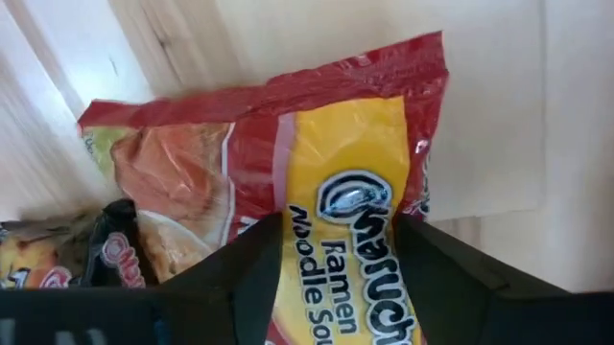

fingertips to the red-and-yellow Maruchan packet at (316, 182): 0.028 meters
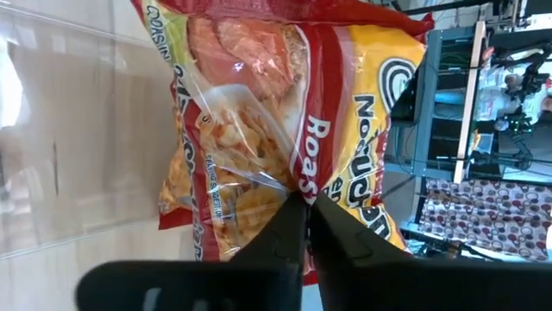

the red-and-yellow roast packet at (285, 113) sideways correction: left 0.009 meters
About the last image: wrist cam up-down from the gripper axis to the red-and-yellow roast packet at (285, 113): up 0.036 meters
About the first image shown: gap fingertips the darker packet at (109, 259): 0.084 meters
